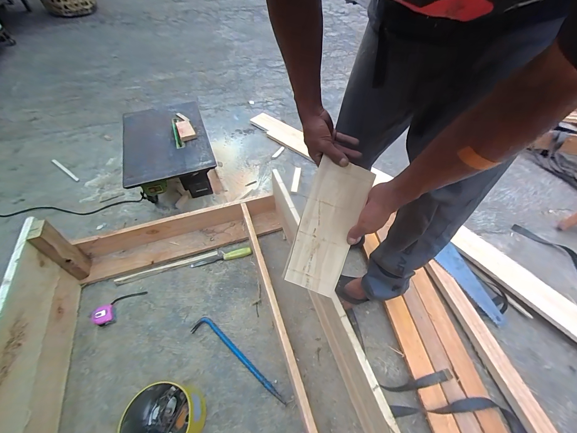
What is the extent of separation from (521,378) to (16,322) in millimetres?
1307

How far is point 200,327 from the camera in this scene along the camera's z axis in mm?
790

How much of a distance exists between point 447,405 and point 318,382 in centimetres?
34.2

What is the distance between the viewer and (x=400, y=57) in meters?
0.445

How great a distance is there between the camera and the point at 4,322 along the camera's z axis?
54.9cm

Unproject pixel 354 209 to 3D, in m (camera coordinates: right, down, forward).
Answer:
(0.141, -0.014, 0.527)

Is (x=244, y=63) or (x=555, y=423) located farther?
(x=244, y=63)

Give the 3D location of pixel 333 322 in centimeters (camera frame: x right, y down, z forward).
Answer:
(12.0, 28.0, 65.3)

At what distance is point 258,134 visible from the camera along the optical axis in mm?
1471

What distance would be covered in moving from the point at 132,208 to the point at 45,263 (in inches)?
16.38

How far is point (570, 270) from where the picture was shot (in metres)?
0.925

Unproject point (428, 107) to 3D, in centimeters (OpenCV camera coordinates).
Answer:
(27.5, -21.4, 48.5)

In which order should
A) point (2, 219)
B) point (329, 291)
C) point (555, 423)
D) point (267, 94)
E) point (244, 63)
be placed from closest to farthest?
point (329, 291), point (555, 423), point (2, 219), point (267, 94), point (244, 63)

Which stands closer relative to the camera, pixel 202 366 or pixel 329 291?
pixel 329 291

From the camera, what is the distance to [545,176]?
46.94 inches

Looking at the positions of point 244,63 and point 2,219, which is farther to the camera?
point 244,63

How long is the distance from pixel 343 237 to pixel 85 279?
88.2 cm

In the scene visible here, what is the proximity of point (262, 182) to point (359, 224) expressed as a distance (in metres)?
0.797

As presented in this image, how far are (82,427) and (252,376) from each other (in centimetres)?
43.1

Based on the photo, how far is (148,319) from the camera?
788 mm

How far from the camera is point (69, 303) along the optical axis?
0.762 m

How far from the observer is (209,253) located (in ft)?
3.129

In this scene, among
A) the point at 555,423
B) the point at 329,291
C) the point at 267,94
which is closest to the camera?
the point at 329,291
